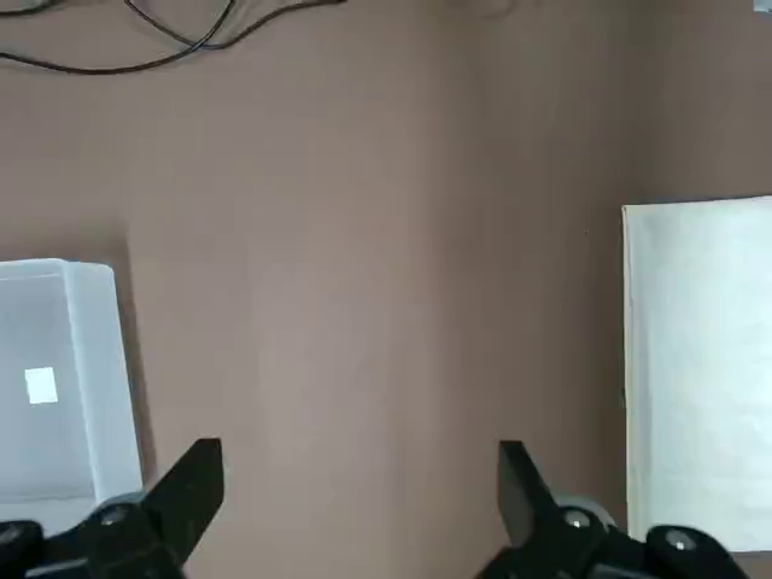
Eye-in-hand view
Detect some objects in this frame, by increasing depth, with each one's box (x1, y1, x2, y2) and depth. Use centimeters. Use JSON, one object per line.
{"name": "black cable", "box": [0, 0, 236, 76], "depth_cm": 57.2}
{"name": "white box", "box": [624, 198, 772, 551], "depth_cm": 58.7}
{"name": "white box", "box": [0, 259, 142, 534], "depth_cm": 60.4}

